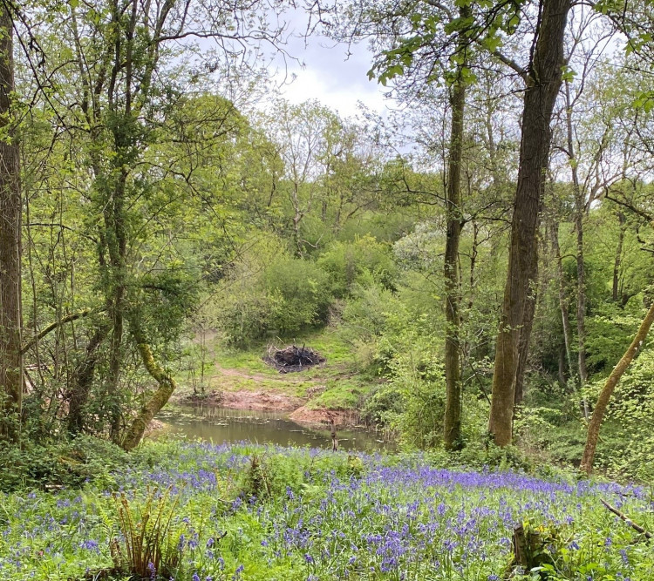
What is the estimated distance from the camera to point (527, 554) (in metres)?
2.65

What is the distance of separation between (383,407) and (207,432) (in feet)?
28.2

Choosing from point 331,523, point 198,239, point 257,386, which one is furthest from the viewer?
point 257,386

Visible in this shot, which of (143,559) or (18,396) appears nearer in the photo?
(143,559)

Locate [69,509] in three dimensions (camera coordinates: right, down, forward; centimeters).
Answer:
(-235, 200, 456)

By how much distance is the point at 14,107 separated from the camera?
20.0ft

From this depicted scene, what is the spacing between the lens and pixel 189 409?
27.7m

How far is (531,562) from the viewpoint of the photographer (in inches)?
104

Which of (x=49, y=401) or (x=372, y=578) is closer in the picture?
(x=372, y=578)

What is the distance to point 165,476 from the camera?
5.81m

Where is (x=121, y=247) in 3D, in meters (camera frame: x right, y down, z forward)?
(-3.57, -0.74, 8.70)

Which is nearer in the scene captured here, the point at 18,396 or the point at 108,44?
the point at 18,396

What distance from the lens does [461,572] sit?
282 cm

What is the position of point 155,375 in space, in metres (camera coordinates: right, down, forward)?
(-3.18, 1.59, 9.28)

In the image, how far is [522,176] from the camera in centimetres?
818

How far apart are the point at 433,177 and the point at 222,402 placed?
22.1 meters

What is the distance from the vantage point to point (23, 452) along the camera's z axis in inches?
255

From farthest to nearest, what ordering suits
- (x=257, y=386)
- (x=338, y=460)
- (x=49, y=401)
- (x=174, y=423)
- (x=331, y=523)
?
1. (x=257, y=386)
2. (x=174, y=423)
3. (x=49, y=401)
4. (x=338, y=460)
5. (x=331, y=523)

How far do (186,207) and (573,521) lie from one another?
332 inches

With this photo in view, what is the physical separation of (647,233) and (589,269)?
254 inches

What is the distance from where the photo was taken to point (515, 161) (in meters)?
12.7

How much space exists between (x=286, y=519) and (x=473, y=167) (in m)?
11.4

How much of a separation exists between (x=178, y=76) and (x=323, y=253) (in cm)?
3671
